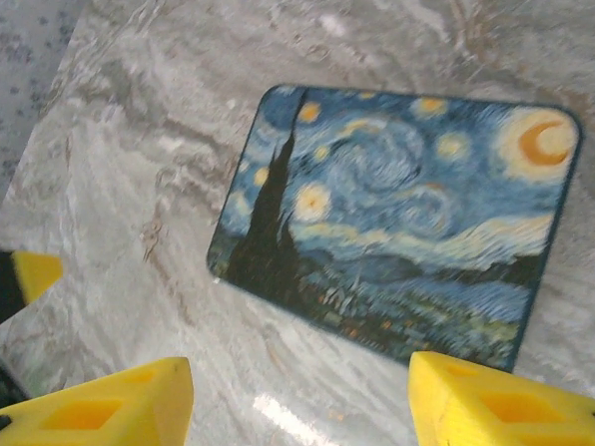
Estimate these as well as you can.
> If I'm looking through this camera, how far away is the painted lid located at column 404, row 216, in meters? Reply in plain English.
The painted lid located at column 404, row 216 is at a depth of 0.188 meters.
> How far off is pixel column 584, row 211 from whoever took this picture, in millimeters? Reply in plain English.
From the viewpoint of this photo, pixel column 584, row 211 is 214 millimeters away.
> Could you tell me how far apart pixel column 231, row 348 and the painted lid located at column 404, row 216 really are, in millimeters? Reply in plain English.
The 3D distance between pixel column 231, row 348 and the painted lid located at column 404, row 216 comes to 192 millimeters.
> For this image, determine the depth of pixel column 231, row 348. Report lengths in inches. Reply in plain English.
From where the picture was taken, pixel column 231, row 348 is about 12.2 inches away.
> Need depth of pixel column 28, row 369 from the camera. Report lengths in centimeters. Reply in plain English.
The range from the camera to pixel column 28, row 369 is 44.0 centimeters.
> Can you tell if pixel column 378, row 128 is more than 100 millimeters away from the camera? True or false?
True.
